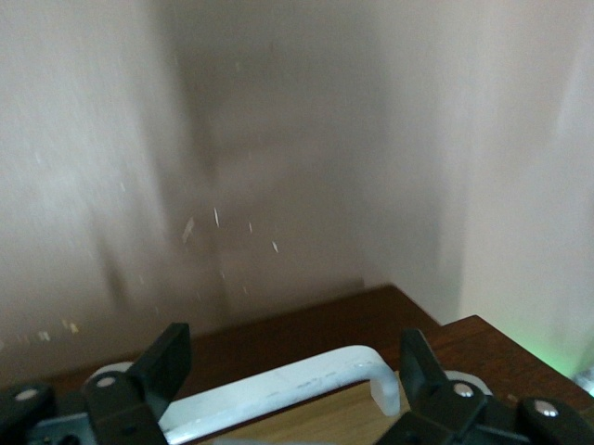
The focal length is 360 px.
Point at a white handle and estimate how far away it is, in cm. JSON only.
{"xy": [297, 384], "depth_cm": 12.8}
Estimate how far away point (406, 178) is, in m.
0.295
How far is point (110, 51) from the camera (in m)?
0.206
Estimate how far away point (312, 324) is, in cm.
28.3
